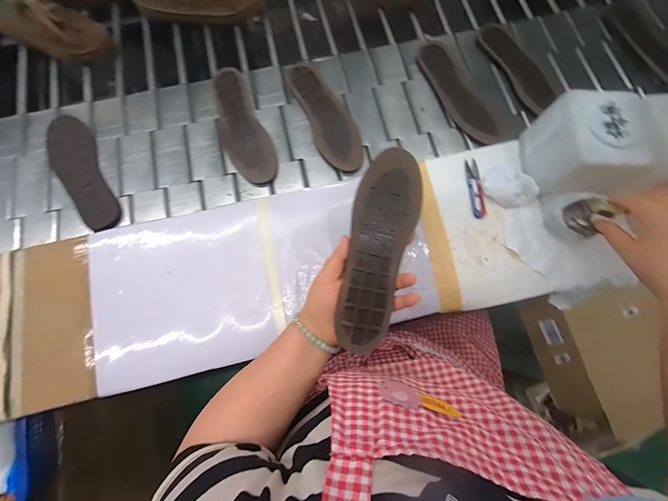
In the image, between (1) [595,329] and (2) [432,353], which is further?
(1) [595,329]

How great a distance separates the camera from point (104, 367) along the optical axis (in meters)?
0.43

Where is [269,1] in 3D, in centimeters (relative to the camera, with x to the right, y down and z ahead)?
(-17.7, -68.8, 82.2)

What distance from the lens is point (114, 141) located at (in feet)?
1.89

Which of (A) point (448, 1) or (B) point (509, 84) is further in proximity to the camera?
(A) point (448, 1)

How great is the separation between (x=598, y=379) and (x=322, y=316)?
611 mm

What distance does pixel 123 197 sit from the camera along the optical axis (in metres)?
0.55

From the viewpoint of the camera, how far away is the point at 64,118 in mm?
574

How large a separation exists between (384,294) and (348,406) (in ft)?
0.44

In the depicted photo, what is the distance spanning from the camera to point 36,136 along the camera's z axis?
571 millimetres

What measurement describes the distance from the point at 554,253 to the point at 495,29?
481mm

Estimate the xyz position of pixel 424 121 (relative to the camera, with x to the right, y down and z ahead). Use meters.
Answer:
(0.177, -0.254, 0.586)

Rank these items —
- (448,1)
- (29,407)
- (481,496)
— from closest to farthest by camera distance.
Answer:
1. (481,496)
2. (29,407)
3. (448,1)

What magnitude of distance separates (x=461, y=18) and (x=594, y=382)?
2.671 ft

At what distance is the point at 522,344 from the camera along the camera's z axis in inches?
31.08

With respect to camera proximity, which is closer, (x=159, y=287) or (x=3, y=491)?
(x=159, y=287)

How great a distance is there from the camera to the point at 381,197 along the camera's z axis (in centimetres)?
37.9

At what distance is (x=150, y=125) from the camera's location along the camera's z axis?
1.904 feet

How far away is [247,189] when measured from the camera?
0.55 metres

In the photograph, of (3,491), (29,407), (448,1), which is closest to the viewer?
(29,407)

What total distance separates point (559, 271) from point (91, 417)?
102.9 centimetres

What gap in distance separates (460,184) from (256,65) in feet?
2.21

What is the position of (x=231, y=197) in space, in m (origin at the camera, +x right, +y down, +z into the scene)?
(-0.186, -0.096, 0.544)
